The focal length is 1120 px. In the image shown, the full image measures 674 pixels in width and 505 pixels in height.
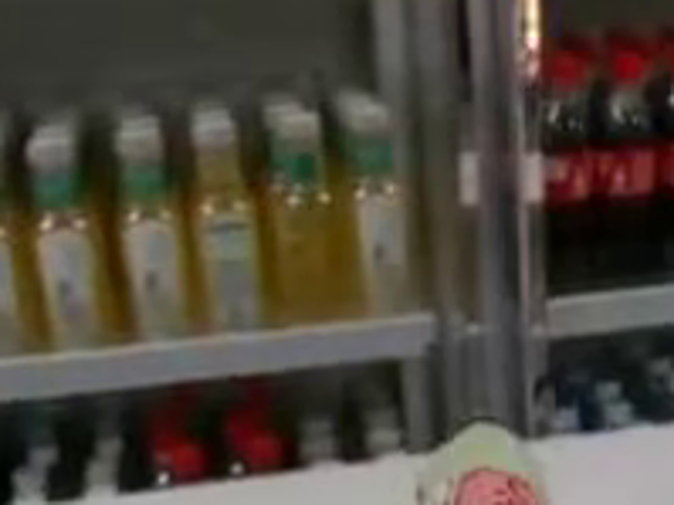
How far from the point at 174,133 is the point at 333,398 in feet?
1.191

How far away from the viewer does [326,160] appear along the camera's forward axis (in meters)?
1.104

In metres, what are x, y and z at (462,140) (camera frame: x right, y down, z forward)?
(0.110, -0.093, 0.973)

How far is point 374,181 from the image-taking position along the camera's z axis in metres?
1.071

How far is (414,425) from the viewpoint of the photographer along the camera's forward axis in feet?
4.006

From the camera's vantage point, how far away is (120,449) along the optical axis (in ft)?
3.888

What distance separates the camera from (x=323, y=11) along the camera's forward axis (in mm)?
1381

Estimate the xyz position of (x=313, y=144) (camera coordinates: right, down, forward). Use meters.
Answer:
(-0.019, -0.097, 1.069)

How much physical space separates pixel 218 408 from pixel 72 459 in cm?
15.9

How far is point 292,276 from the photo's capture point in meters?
1.078

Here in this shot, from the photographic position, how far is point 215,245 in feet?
3.457

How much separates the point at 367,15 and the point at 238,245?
45.3cm

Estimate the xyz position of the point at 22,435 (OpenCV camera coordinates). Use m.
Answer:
(-0.348, 0.206, 1.270)

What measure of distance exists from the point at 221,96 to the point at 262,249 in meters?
0.281

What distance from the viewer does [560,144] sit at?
1.090 metres

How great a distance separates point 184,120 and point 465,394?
1.243 feet

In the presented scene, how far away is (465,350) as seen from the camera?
102.1 centimetres

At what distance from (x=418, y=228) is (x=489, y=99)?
0.179m
